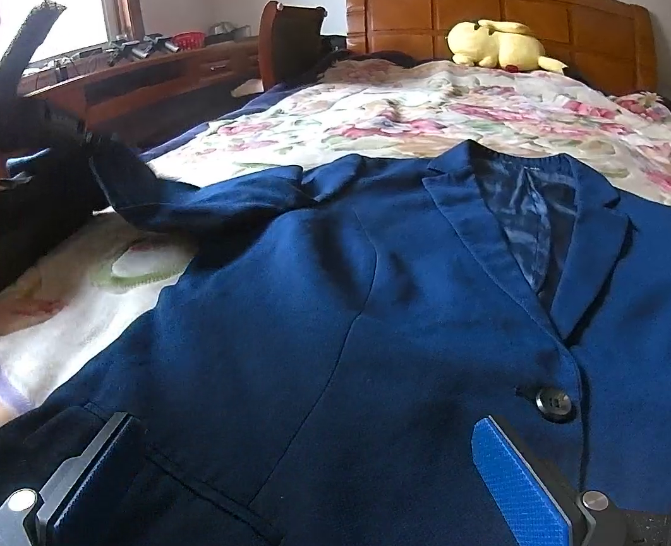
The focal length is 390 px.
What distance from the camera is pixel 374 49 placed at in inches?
63.67

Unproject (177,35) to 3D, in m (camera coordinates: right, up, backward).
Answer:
(-0.744, 1.180, -1.596)

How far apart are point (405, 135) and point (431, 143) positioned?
6.6 centimetres

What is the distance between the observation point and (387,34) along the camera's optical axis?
1567 millimetres

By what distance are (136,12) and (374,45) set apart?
3.486ft

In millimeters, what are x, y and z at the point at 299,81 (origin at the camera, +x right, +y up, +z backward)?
(-126, 718, -1379)

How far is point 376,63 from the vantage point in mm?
1573

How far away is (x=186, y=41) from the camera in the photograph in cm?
163.2

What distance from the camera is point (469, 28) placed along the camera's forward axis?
1384 mm

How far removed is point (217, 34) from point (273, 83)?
92.9 centimetres

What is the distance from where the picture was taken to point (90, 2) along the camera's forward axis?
1.164 metres

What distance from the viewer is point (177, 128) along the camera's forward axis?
4.680ft

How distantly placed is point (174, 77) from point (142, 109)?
0.208 metres

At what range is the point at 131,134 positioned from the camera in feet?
4.094

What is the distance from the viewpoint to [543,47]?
1318 millimetres

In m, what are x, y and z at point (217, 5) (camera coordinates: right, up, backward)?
(-0.610, 1.474, -1.757)
